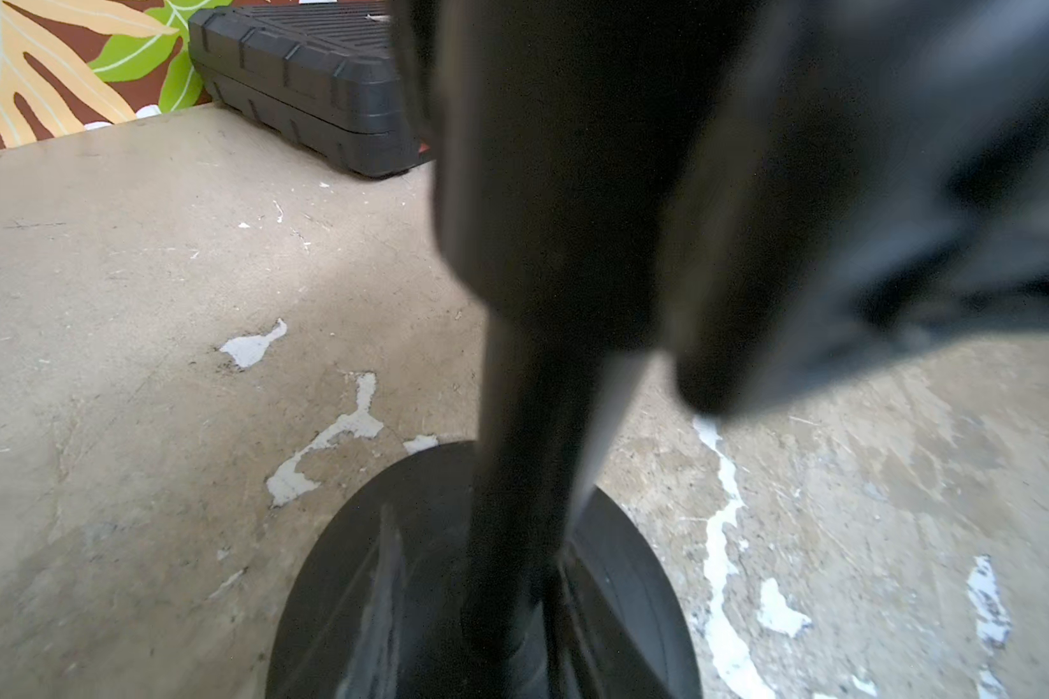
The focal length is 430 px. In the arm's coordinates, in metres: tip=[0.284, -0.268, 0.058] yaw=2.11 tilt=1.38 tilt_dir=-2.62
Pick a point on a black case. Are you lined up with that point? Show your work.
Black case: pixel (297, 63)
Spot straight below the gripper: (470, 637)
Gap right in the image ≈ -0.133 m
Gap up in the image ≈ 0.311 m
Image right, in the arm's axes = (cos(yaw), sin(yaw)) = (cos(2.11), sin(2.11)) = (-0.513, 0.858)
Image up, in the arm's axes = (-sin(yaw), cos(yaw)) = (-0.858, -0.513)
Move = gap right × image right + gap up × image up = -0.133 × (-0.513, 0.858) + 0.311 × (-0.858, -0.513) = (-0.199, -0.274) m
New position = tip + move = (0.284, -0.268) + (-0.199, -0.274) = (0.085, -0.542) m
Distance to move = √((-0.199)² + (-0.274)²) = 0.339 m
Lined up (within 0.02 m)? 0.339 ≥ 0.02, so no
